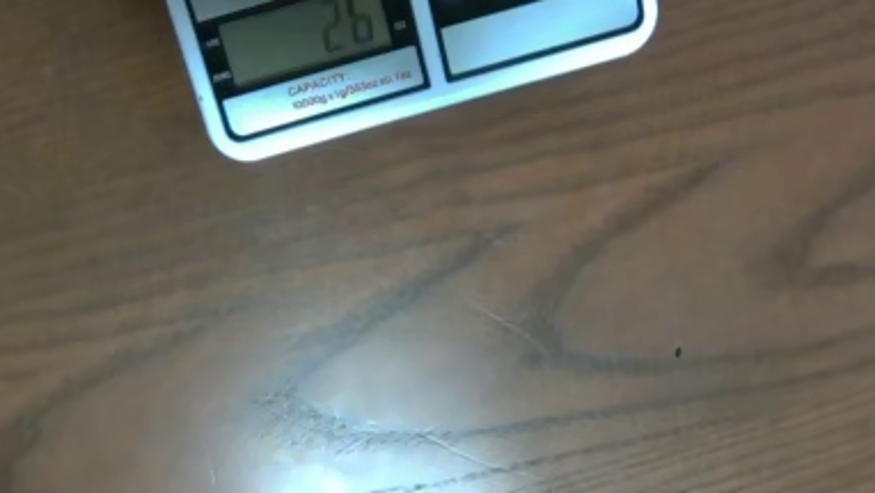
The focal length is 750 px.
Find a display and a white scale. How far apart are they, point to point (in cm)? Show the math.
Display: at (326, 28), depth: about 23.4 cm
White scale: at (367, 12), depth: about 23.4 cm
Difference in the image plane: about 1.4 cm
Depth difference = 23.4 - 23.4 = 0.0 cm
Distance = sqrt(difference in the image plane^2 + depth difference^2) = sqrt(1.4^2 + 0.0^2) = 1.4 cm
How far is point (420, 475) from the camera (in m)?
0.28
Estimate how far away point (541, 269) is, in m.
0.27
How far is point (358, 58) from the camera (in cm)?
23.7
